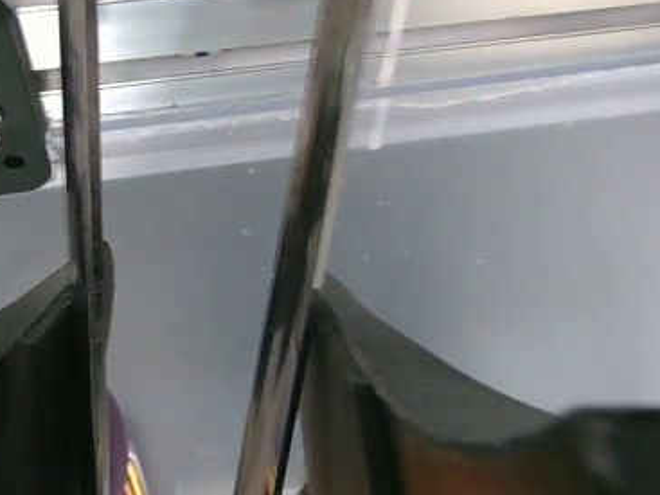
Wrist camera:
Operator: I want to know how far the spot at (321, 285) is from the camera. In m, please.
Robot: 0.121 m.
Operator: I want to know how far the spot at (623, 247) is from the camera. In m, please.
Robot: 0.357 m.
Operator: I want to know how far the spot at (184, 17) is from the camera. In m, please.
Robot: 0.183 m.
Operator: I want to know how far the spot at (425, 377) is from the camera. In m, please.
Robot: 0.088 m.
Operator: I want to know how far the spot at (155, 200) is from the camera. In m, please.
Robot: 0.242 m.
